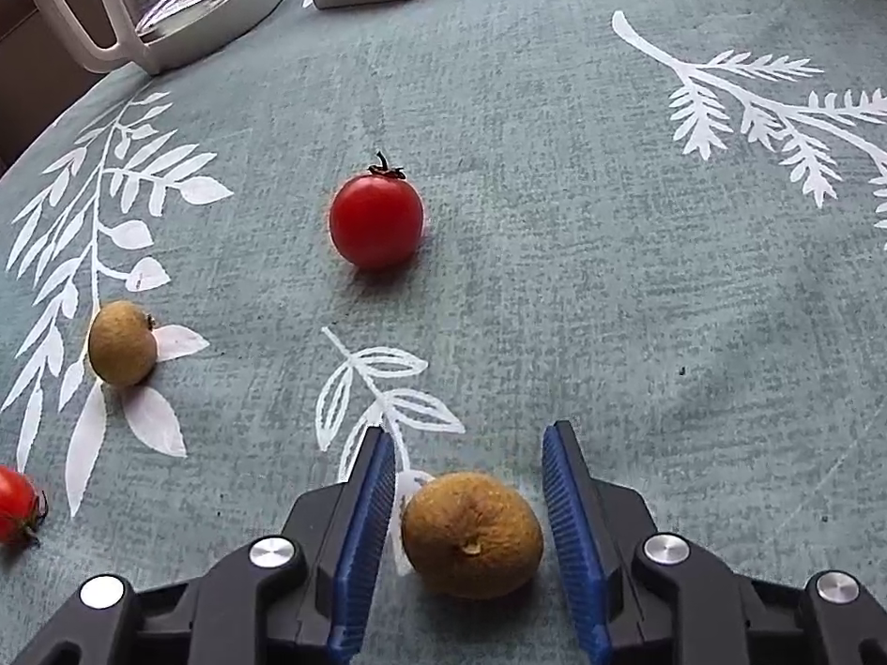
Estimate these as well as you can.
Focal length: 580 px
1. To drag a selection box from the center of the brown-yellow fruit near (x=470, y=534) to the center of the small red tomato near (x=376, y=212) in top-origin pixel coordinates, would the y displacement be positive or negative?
negative
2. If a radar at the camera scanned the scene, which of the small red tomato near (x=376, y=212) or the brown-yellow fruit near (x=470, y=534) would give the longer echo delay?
the small red tomato
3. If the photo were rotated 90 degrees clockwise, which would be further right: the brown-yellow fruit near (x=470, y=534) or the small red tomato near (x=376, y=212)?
the small red tomato
